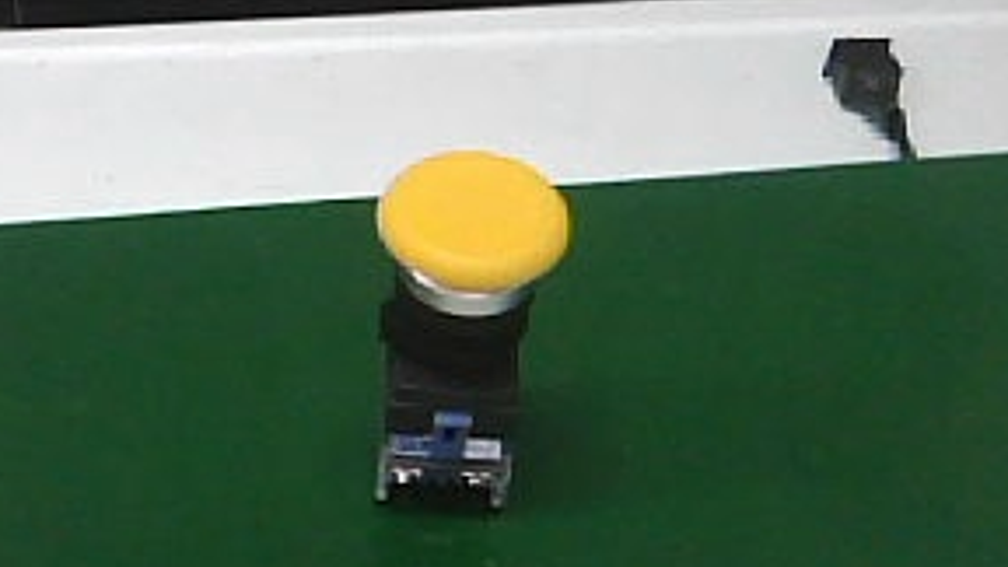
What depth would a depth sensor at the camera report for the yellow button seen at [470, 218], in centimeters?
33.1 cm
Grasp planning: width of the yellow button seen at [470, 218], in centimeters?
3.6 cm
